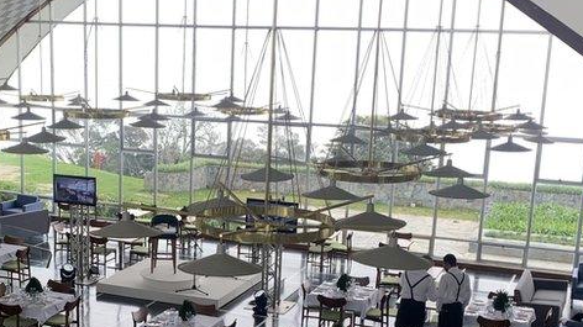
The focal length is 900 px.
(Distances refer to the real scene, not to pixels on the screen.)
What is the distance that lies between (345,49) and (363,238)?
15.2 ft

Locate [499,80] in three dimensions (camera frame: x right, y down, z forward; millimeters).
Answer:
(4557, -1802, 20790)

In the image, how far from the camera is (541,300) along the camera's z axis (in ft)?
55.5

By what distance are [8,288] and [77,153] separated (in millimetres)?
8648

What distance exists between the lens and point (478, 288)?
758 inches

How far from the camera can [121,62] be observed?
23908 millimetres

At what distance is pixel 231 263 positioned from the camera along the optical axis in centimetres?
688

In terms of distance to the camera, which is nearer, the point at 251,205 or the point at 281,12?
the point at 251,205

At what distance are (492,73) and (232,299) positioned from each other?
8.07 metres

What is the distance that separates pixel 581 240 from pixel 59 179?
37.6 ft

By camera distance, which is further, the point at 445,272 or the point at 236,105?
the point at 236,105

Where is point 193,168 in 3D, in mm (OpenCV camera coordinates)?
(-2569, 126, 23538)

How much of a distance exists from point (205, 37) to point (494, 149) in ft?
28.7

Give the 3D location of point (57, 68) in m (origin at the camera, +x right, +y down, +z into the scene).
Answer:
(-6.47, -2.64, 24.70)

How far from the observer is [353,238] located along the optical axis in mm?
22475

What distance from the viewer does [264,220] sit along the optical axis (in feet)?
21.8

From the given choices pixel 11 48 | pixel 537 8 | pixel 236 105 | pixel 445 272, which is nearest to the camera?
pixel 537 8

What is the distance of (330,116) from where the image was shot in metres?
22.2

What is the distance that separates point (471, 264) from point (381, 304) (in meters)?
5.61

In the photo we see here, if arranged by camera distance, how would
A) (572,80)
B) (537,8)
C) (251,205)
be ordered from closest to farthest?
(251,205) < (537,8) < (572,80)

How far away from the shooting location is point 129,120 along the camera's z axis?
924 inches

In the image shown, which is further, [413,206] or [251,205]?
[413,206]

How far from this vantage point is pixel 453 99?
21555 millimetres
